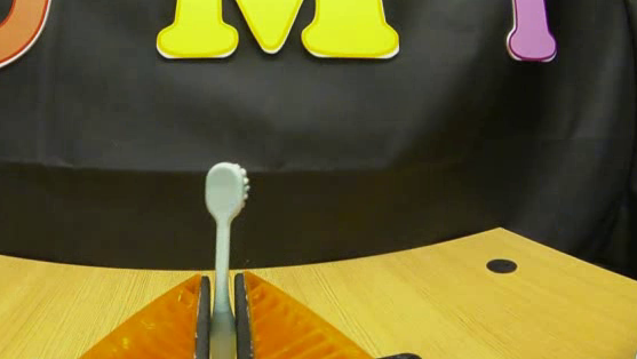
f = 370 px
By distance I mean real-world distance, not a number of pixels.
<question>Find the distance between point (x=78, y=14) and point (x=451, y=288).</question>
<answer>about 0.653 m</answer>
<question>What's farther from the viewpoint: point (x=404, y=210) or point (x=69, y=118)?</question>
<answer>point (x=404, y=210)</answer>
<question>What's the z-distance of point (x=451, y=288) from the camera?</question>
<answer>about 0.453 m</answer>
<question>If I'm looking through this camera, how far away is point (x=379, y=288)?</question>
<answer>about 0.463 m</answer>
<question>Estimate the camera's range to point (x=78, y=14).</question>
<answer>about 0.360 m</answer>
